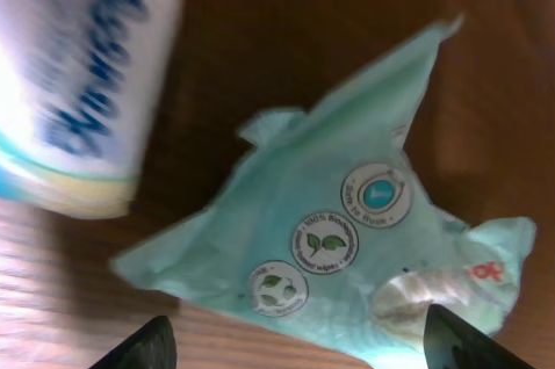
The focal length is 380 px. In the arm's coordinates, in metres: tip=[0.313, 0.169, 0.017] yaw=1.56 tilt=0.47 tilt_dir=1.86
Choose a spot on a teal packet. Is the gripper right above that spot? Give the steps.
Teal packet: pixel (321, 254)
Going straight down, the gripper lands at: (254, 298)
Offset right in the image ≈ 0.005 m
Offset up in the image ≈ 0.026 m
Image right, in the arm's axes = (cos(yaw), sin(yaw)) = (cos(1.56), sin(1.56)) = (0.011, 1.000)
Image up, in the arm's axes = (-sin(yaw), cos(yaw)) = (-1.000, 0.011)
Move = offset right * image right + offset up * image up = 0.005 * (0.011, 1.000) + 0.026 * (-1.000, 0.011) = (-0.026, 0.005) m
New position = tip + move = (0.313, 0.169) + (-0.026, 0.005) = (0.287, 0.174) m
Distance to move = sqrt((-0.026)^2 + 0.005^2) = 0.026 m
Lined up (within 0.02 m)? 0.026 >= 0.02, so no
